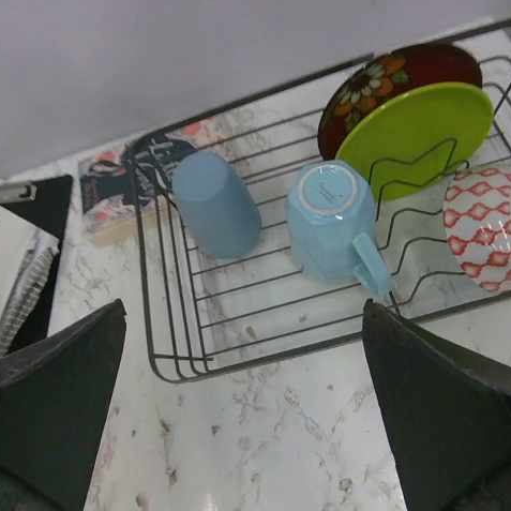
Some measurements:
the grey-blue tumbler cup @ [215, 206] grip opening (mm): 67
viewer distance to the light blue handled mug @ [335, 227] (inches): 13
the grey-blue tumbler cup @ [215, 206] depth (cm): 37
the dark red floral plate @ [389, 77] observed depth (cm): 35
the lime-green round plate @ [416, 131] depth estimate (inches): 14
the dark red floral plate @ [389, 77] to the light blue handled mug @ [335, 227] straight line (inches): 6
